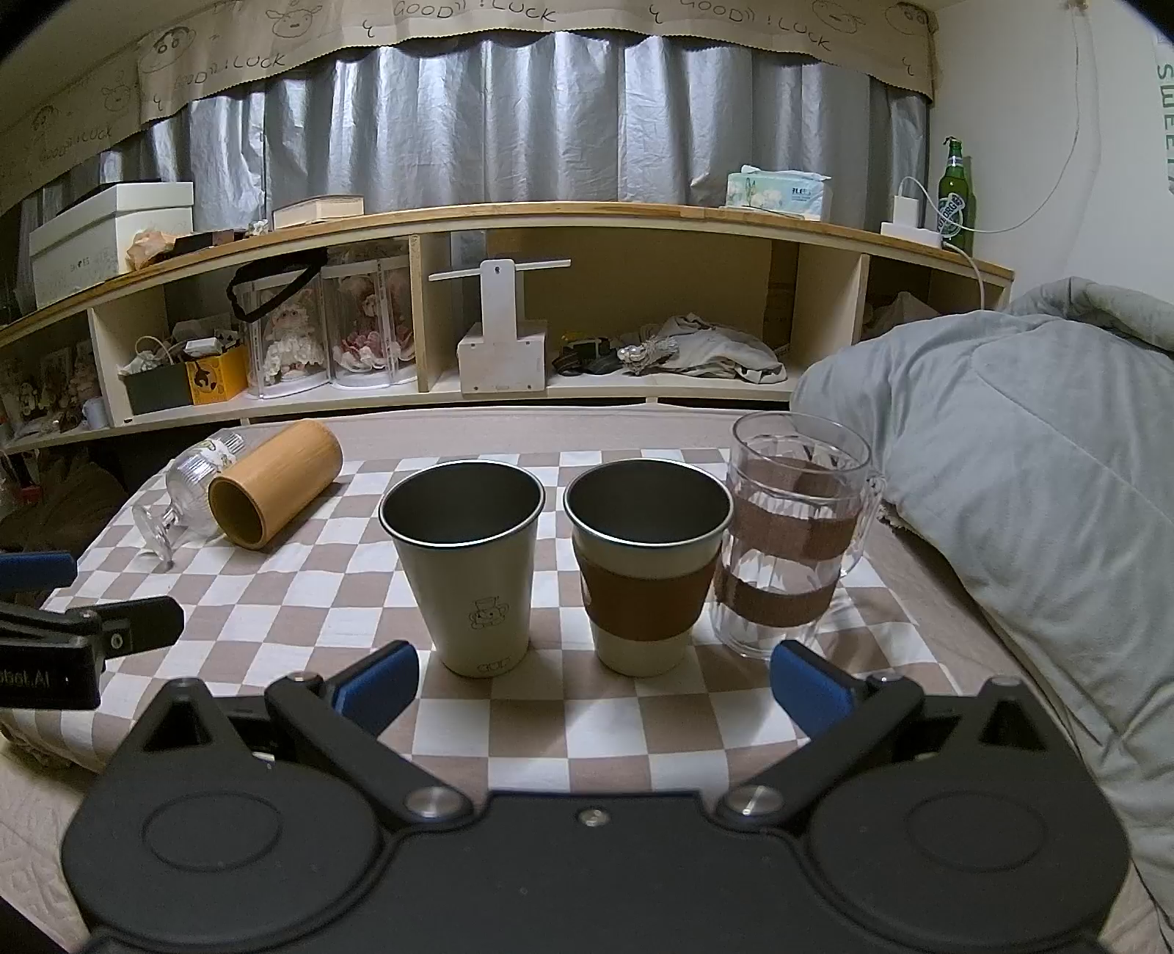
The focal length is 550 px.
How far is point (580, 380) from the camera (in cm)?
85.2
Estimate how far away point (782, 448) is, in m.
0.316
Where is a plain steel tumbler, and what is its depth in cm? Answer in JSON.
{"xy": [464, 566], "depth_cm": 24.4}
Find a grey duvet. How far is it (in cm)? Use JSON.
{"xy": [1028, 470], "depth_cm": 39.2}
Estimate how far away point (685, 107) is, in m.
0.872
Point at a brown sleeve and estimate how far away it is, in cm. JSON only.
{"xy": [646, 577], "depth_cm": 24.9}
